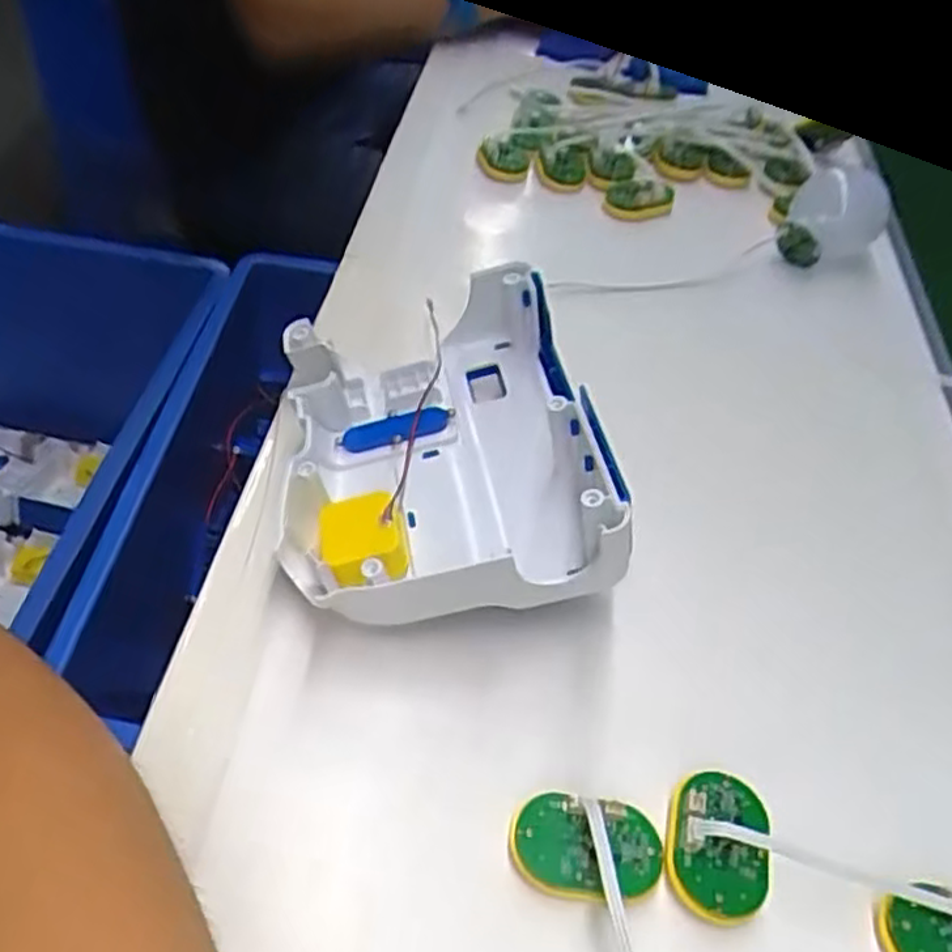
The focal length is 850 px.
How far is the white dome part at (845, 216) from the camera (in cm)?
59.1
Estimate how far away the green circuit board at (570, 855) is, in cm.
31.1
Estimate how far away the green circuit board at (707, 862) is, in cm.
31.4
